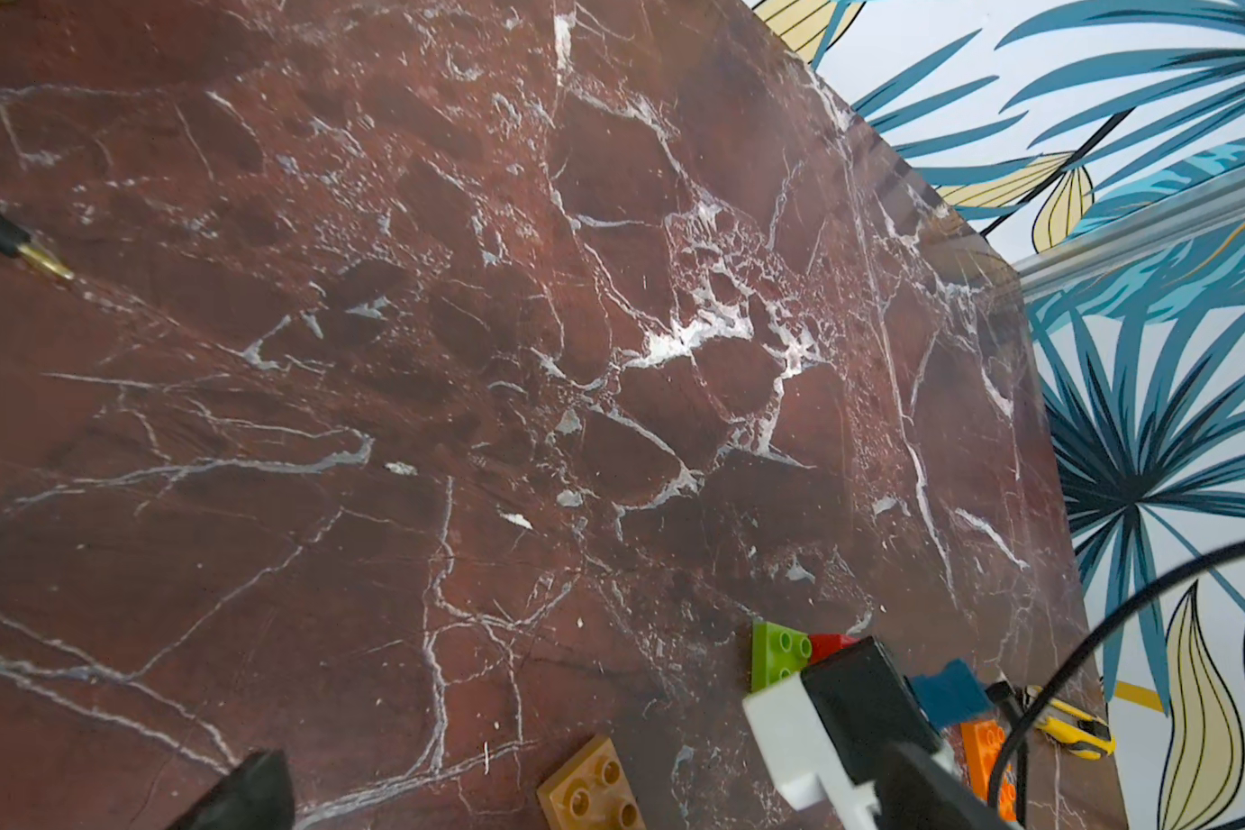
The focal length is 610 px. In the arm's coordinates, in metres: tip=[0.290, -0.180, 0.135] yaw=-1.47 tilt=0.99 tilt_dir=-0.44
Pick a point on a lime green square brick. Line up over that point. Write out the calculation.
Lime green square brick: at (778, 644)
Going straight down, the gripper lands at: (332, 714)
Error right in the image ~ 0.203 m
Error up in the image ~ 0.020 m
Image right, in the arm's axes = (cos(yaw), sin(yaw)) = (cos(-1.47), sin(-1.47)) = (0.101, -0.995)
Image up, in the arm's axes = (-sin(yaw), cos(yaw)) = (0.995, 0.101)
Move = error right * image right + error up * image up = 0.203 * (0.101, -0.995) + 0.020 * (0.995, 0.101) = (0.040, -0.200) m
Goal = tip + move = (0.290, -0.180) + (0.040, -0.200) = (0.330, -0.380) m
Distance to move = sqrt(0.040**2 + (-0.200)**2) = 0.204 m
Lined up before moving (within 0.02 m)? 0.204 >= 0.02, so no
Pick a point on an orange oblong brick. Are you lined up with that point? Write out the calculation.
Orange oblong brick: at (593, 813)
Going straight down, the gripper lands at: (332, 714)
Error right in the image ~ 0.093 m
Error up in the image ~ -0.035 m
Image right, in the arm's axes = (cos(yaw), sin(yaw)) = (cos(-1.47), sin(-1.47)) = (0.101, -0.995)
Image up, in the arm's axes = (-sin(yaw), cos(yaw)) = (0.995, 0.101)
Move = error right * image right + error up * image up = 0.093 * (0.101, -0.995) + (-0.035) * (0.995, 0.101) = (-0.025, -0.096) m
Goal = tip + move = (0.290, -0.180) + (-0.025, -0.096) = (0.265, -0.276) m
Distance to move = sqrt((-0.025)**2 + (-0.096)**2) = 0.099 m
Lined up (within 0.02 m)? 0.099 >= 0.02, so no
